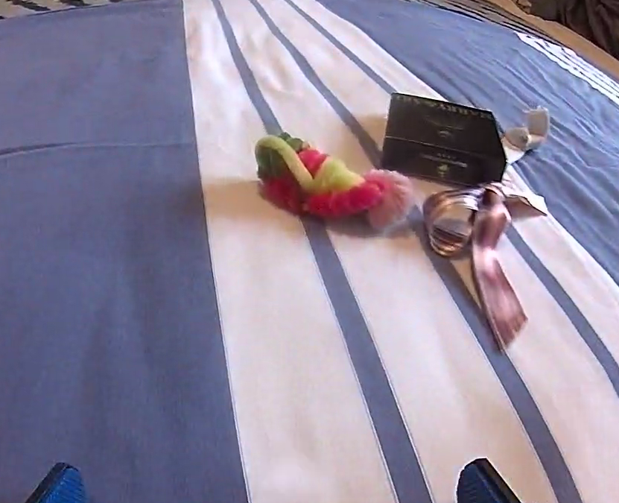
**Find the depth of the point at (248,472). A rough figure will do. Spell it out.**
Twelve centimetres.

**What's the 3D distance the point at (84,218) to the point at (248,472)? A rough figure will do. Spell it out.**
Fourteen centimetres.

**Which object lies further away from the lens, the point at (237,79) or the point at (594,199)?**
The point at (237,79).

**Tell me if the point at (84,218) is nearer to the camera than 40 centimetres.**
Yes.

**I'd like the distance from the camera to the point at (581,312). A rough figure will do. Spell it out.**
Eighteen centimetres.

